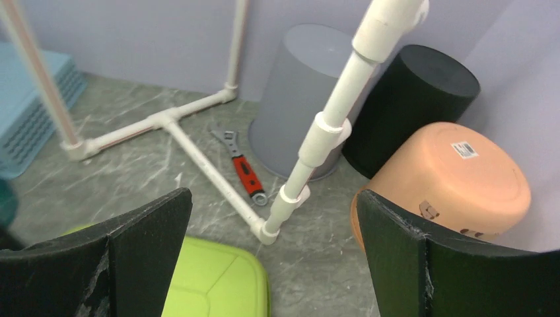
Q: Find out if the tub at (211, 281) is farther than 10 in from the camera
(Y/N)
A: Y
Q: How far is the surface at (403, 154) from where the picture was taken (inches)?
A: approx. 20 in
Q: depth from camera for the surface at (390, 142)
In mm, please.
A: approx. 646 mm
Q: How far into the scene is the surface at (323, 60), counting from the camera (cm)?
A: approx. 51 cm
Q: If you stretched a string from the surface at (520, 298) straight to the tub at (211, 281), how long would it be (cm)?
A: approx. 42 cm
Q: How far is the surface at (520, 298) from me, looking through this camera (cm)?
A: approx. 5 cm
